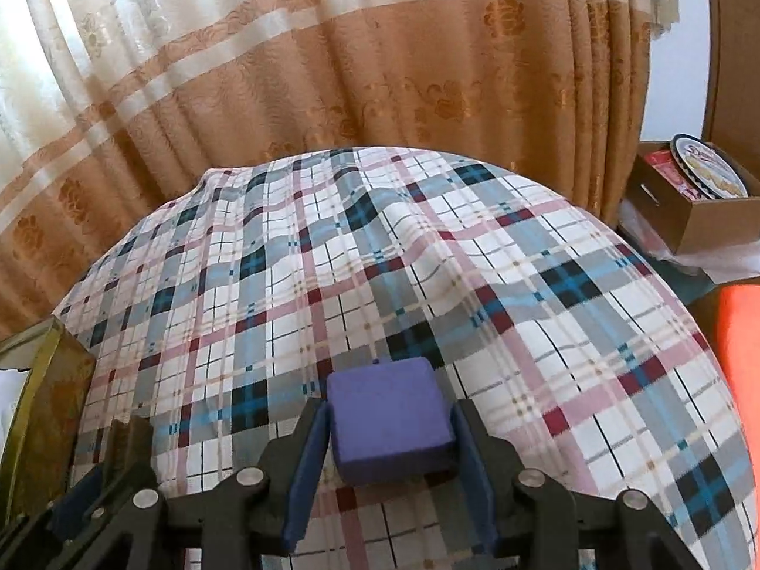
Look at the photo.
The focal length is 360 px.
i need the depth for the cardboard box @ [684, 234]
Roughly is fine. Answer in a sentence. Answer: Relative to the camera, the cardboard box @ [684, 234] sits at a depth of 53 centimeters.
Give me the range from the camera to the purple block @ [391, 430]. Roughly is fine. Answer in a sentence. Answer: The purple block @ [391, 430] has a depth from the camera of 11 centimeters.
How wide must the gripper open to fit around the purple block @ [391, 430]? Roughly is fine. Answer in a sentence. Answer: The real-world width of the purple block @ [391, 430] is close to 4 centimeters.
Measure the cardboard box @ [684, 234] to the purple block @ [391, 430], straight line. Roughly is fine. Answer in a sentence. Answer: The cardboard box @ [684, 234] and the purple block @ [391, 430] sit about 76 centimeters from each other.
